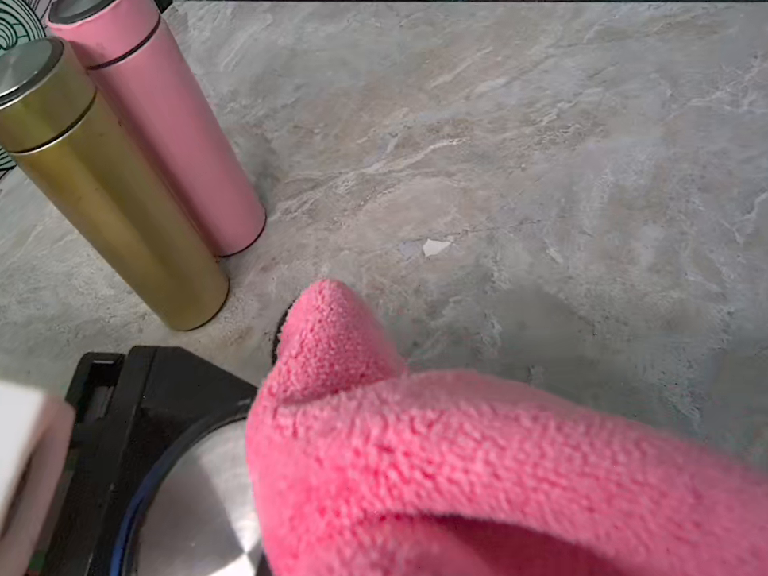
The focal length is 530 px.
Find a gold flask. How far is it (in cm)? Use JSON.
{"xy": [33, 99], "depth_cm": 28.7}
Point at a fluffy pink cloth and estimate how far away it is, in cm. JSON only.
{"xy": [520, 490], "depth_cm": 6.2}
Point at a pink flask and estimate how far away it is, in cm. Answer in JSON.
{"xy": [102, 17], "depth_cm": 32.0}
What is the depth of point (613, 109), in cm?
44.7
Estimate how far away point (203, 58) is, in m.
0.715
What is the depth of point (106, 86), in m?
0.346
